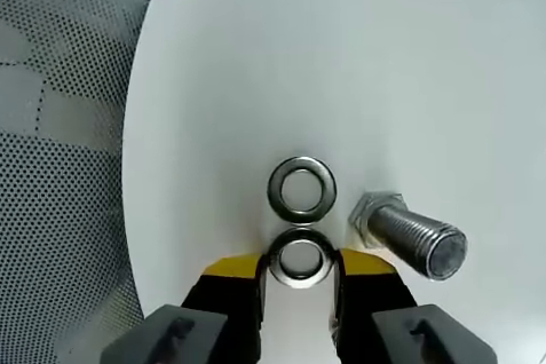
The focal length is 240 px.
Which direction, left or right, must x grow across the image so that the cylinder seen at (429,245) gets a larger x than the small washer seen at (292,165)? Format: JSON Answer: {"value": "right"}
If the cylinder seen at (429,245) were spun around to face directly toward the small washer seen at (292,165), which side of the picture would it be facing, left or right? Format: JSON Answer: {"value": "left"}
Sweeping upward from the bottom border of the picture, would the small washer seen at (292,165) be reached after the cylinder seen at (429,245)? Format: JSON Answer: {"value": "yes"}
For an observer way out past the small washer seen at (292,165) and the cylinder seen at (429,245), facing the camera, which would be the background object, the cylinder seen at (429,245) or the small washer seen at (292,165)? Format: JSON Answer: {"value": "the cylinder"}
